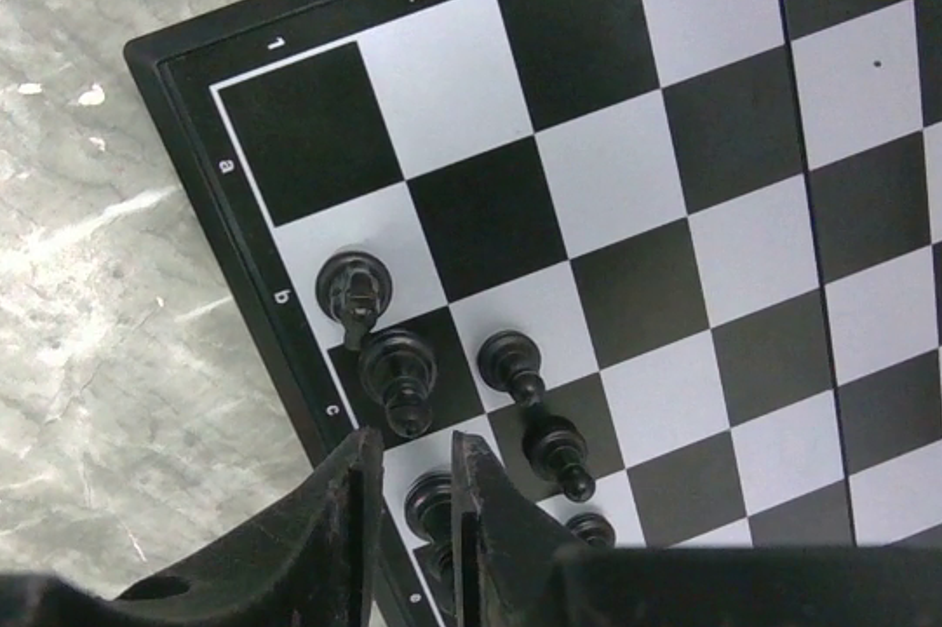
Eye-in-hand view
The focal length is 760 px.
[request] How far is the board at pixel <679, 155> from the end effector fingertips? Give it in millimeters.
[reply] Distance is 96mm.
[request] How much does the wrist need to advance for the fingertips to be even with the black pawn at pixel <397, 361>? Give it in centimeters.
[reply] 3.6cm more.
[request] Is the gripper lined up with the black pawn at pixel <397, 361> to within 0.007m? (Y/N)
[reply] N
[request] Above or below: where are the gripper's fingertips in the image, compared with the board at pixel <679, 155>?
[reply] In the image, the gripper's fingertips are below the board at pixel <679, 155>.
